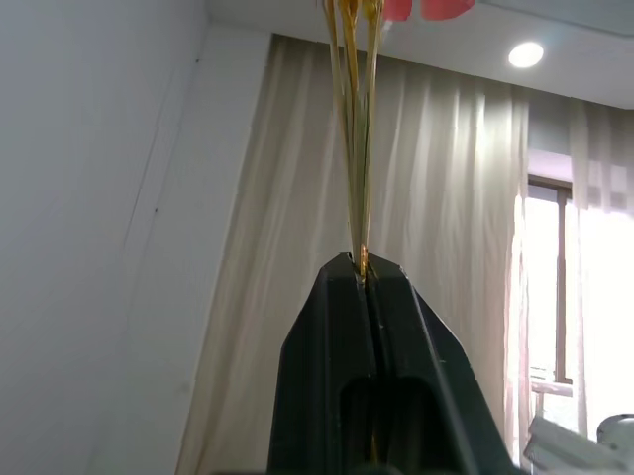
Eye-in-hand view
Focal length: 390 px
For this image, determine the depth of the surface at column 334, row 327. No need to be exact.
3in
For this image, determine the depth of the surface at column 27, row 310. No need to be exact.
32in
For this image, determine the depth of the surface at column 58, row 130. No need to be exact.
33in
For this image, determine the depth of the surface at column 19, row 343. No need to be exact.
32in
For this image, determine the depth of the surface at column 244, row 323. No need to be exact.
50in
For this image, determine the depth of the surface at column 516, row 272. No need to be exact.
56in
